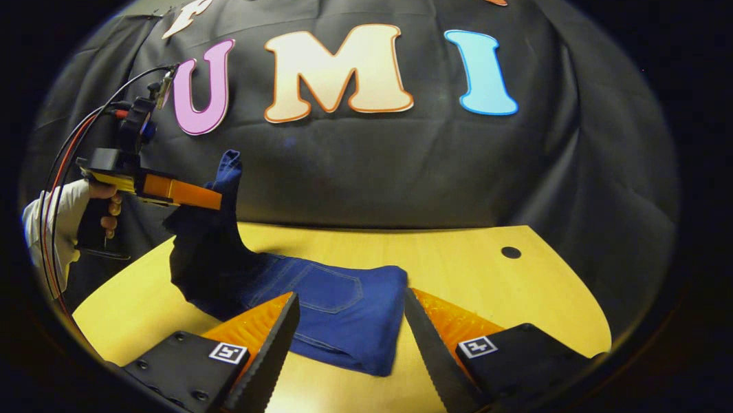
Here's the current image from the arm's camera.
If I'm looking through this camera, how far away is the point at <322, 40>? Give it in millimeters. 396 mm
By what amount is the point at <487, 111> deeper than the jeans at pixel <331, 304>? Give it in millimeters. 111 mm
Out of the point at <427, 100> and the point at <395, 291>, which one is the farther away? the point at <427, 100>
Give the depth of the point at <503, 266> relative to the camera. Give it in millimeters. 403 mm
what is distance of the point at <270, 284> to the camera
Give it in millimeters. 351 mm
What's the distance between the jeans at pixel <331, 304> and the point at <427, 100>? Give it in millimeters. 510 mm
